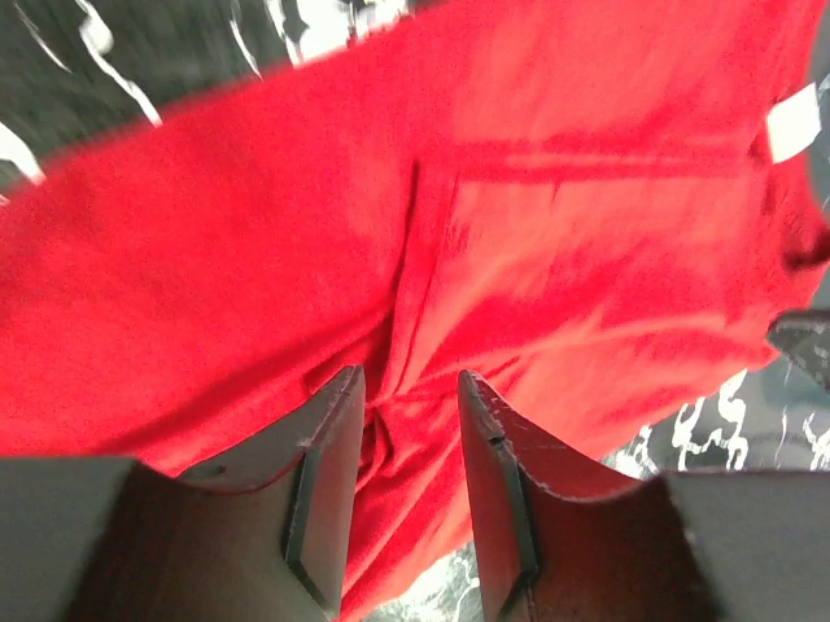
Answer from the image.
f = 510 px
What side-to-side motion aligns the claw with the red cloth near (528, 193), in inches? Close to 1.8 inches right.
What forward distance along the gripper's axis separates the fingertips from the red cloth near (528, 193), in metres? Around 0.086 metres to go.
